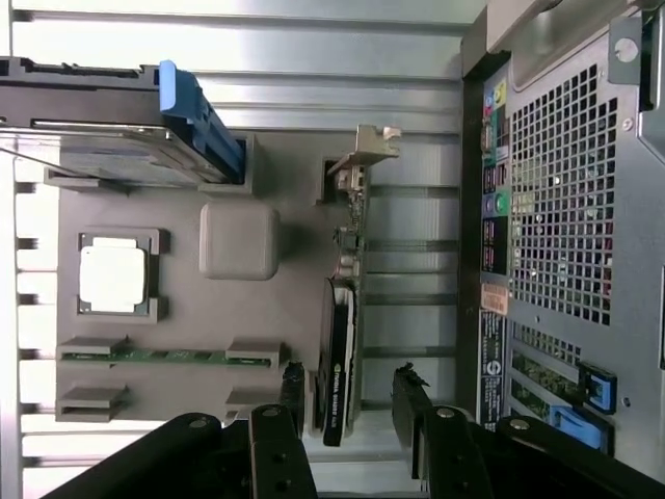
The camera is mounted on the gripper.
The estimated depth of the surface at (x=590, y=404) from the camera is seventeen centimetres.
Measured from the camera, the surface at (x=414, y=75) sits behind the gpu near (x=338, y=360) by eight centimetres.
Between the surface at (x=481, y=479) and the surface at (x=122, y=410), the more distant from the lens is the surface at (x=122, y=410).
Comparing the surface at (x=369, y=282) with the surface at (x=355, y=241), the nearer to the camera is the surface at (x=355, y=241).
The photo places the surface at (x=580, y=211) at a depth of eighteen centimetres.
